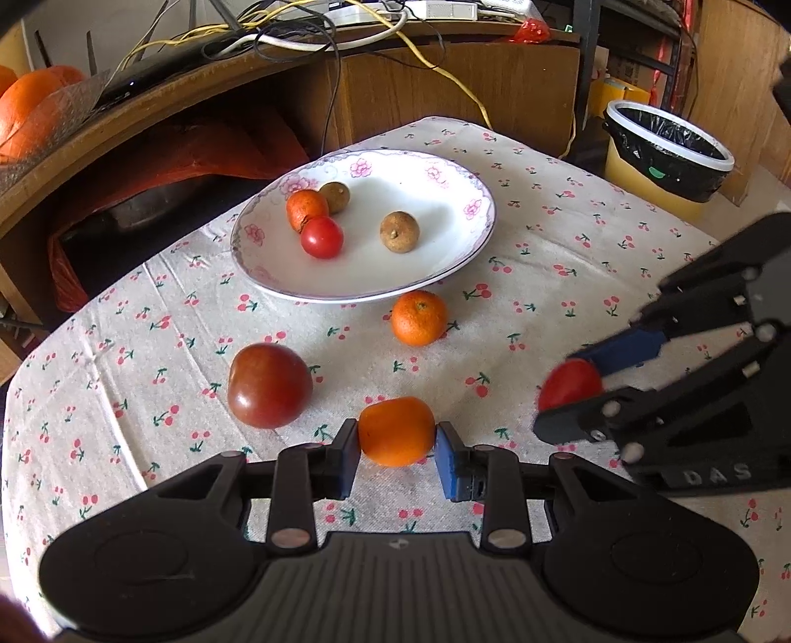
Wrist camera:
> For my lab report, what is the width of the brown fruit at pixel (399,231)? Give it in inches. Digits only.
1.0
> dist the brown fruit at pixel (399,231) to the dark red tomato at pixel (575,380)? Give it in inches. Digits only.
5.7
